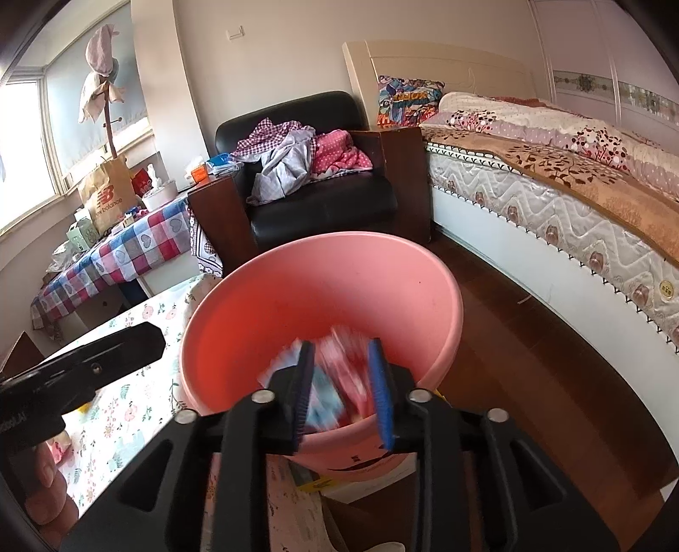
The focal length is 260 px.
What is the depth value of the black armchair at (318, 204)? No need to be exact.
37 inches.
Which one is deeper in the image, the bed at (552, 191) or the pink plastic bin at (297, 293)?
The bed.
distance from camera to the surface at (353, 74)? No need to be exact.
47 inches.
